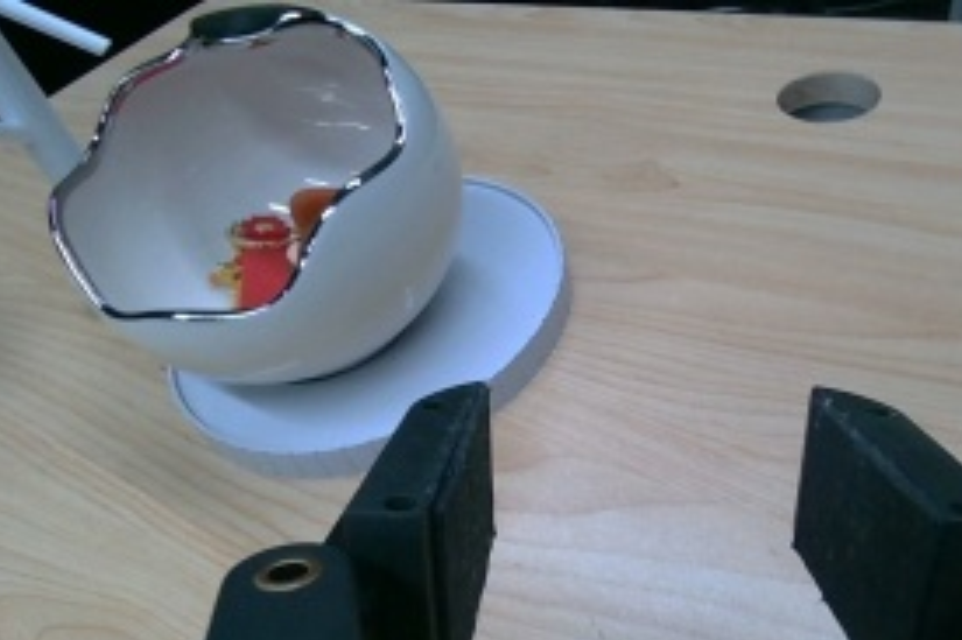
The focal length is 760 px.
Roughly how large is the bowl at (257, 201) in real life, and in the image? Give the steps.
Real size ~ 12.3 cm
Opposite edges: (129, 337), (403, 63)
Apparent size = sqrt((403 - 129)**2 + (337 - 63)**2) = 387 px
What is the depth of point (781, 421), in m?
0.256
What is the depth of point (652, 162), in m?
0.367
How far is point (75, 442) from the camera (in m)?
0.310
